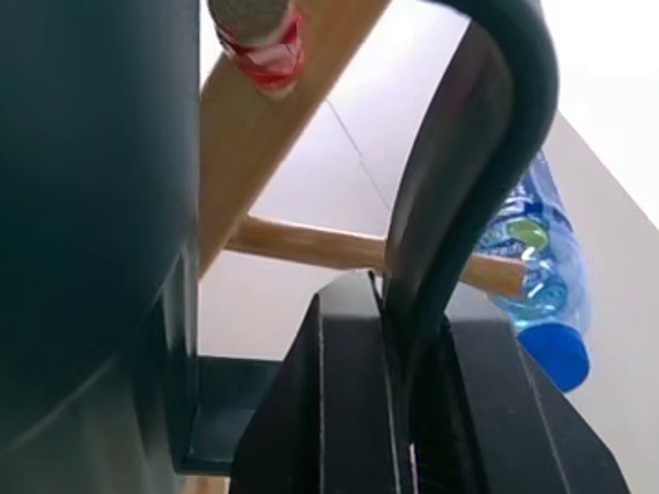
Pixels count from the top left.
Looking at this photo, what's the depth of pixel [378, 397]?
6.8 cm
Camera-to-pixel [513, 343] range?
7.5 cm
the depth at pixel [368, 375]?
7.0 cm
